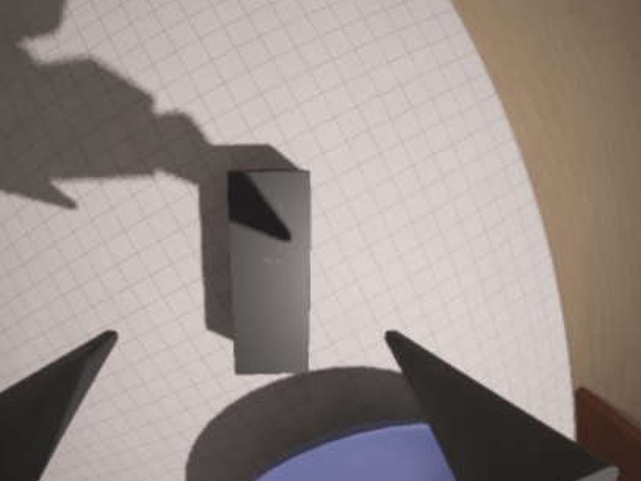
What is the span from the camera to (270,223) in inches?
6.28

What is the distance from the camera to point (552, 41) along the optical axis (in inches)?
41.09

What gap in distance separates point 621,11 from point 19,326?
190.3cm

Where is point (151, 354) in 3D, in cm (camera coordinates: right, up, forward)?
(-9.1, -6.4, 19.7)

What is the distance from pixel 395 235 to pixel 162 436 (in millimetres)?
181

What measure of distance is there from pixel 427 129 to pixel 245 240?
11.1 cm

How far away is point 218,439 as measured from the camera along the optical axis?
214 mm

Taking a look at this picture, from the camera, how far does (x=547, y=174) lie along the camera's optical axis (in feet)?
3.683

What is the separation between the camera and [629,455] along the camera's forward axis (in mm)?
1027

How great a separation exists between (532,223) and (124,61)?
245 mm

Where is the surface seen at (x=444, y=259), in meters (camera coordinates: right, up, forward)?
(0.069, -0.011, 0.214)

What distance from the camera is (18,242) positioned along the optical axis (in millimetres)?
171

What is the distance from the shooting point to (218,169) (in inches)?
7.25

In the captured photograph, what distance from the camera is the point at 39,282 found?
0.178 m
